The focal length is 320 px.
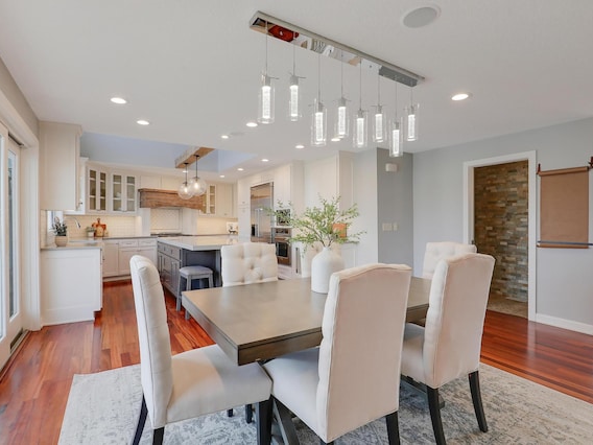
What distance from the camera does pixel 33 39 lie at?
1.87 meters

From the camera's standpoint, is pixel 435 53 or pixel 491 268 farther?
pixel 435 53

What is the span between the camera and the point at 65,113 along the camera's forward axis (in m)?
3.17

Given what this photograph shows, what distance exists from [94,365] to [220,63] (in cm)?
261

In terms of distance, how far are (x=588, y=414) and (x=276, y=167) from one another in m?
5.20

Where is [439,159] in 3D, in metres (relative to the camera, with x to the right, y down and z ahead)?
(2.15, -0.96, 4.88)

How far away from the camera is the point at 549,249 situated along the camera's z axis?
382 centimetres

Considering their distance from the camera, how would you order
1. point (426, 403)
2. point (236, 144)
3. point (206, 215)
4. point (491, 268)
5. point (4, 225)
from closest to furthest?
1. point (491, 268)
2. point (426, 403)
3. point (4, 225)
4. point (236, 144)
5. point (206, 215)

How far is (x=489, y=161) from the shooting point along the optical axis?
4286 mm

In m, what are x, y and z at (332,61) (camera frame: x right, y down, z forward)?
(0.25, -1.12, 2.21)

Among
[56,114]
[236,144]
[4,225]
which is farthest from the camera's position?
[236,144]

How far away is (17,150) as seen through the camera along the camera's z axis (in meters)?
3.07

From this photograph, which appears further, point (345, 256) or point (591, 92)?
point (345, 256)

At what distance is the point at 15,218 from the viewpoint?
119 inches

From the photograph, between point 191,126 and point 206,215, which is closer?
point 191,126

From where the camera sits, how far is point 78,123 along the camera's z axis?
3.53m

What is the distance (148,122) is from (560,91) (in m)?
3.98

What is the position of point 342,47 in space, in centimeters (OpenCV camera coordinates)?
(29, -111, 201)

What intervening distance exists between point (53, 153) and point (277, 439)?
149 inches

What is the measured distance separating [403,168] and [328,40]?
3561 mm

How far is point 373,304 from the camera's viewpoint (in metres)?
1.27

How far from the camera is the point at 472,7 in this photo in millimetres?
1674

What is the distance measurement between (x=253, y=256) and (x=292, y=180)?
132 inches
